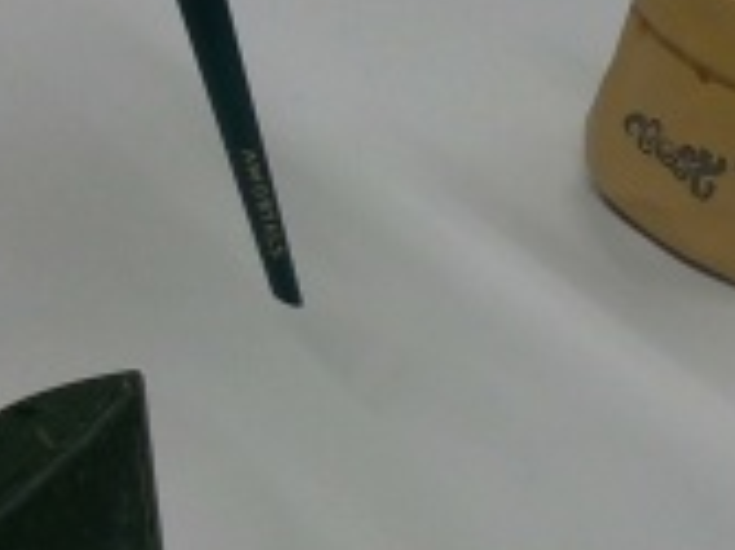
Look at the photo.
### Between the surface at column 72, row 41 and the surface at column 433, row 182, what's closest to the camera?
surface at column 433, row 182

### distance camera the surface at column 63, row 151
Use cm.
30.4

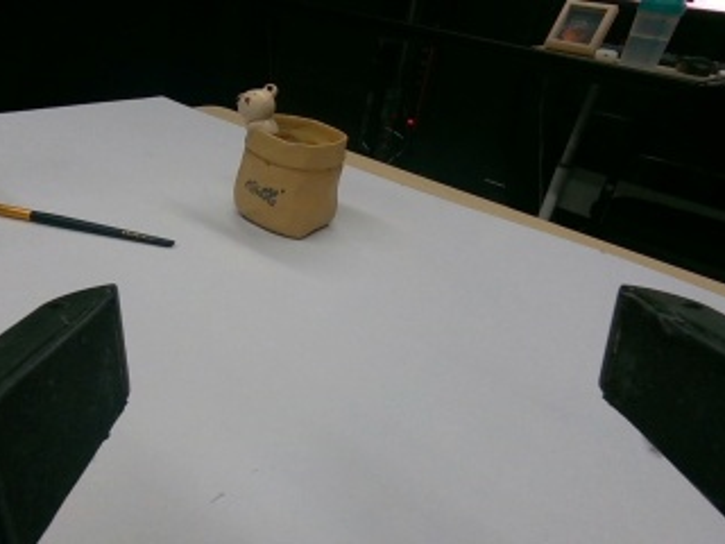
### Between the surface at column 431, row 148 and the surface at column 130, row 153, what's closest to the camera?
surface at column 130, row 153

### distance camera the surface at column 361, row 57
Use cm.
194.7

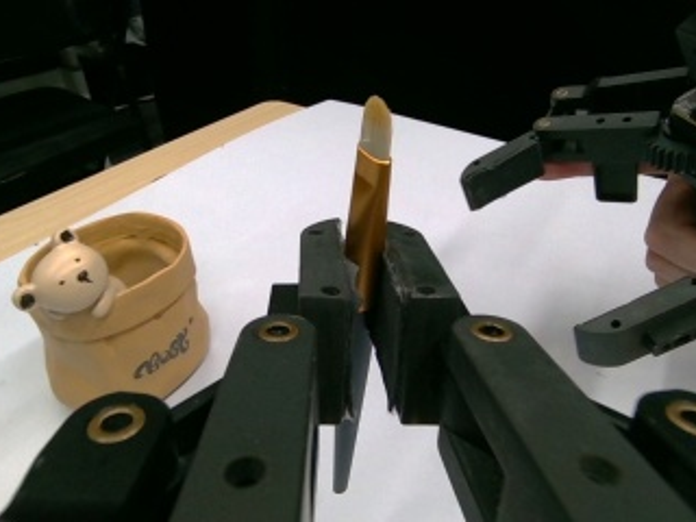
### Between the surface at column 692, row 488 and the surface at column 547, row 168, what's closest to the camera?
surface at column 692, row 488

### distance camera the surface at column 25, row 275
Use cm.
20.1

